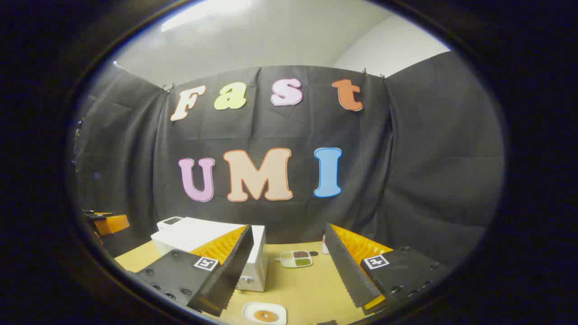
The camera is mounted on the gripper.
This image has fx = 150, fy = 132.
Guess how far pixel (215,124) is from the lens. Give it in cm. About 78.1 cm
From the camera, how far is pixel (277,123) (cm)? About 78.7 cm
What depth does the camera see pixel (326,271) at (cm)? About 48.8 cm
